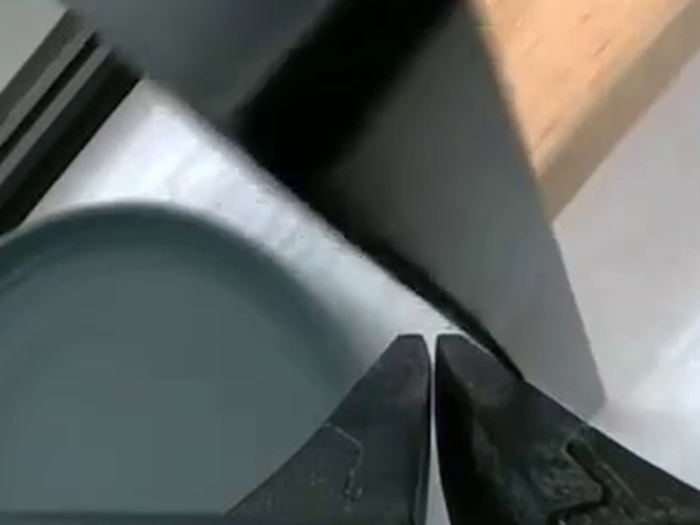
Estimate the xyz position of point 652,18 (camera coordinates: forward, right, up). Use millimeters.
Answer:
(207, 89, 72)

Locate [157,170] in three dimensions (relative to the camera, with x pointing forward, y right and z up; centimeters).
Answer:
(25.6, -6.8, 3.3)

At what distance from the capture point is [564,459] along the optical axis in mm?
66

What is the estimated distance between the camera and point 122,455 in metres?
0.219

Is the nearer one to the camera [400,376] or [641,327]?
[400,376]

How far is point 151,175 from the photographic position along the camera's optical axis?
0.841 feet

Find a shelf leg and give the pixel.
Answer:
(495,228)

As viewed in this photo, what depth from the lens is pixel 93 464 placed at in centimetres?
22.2

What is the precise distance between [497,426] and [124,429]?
0.174 meters

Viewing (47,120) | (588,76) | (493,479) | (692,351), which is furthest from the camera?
(47,120)

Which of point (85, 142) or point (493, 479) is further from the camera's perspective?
point (85, 142)

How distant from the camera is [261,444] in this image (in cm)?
20.2

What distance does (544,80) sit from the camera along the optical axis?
0.213 meters

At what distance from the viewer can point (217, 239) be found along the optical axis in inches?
8.72

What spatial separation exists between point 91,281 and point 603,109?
0.168 meters

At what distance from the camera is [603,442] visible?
70 mm

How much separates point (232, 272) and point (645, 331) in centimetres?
11.9
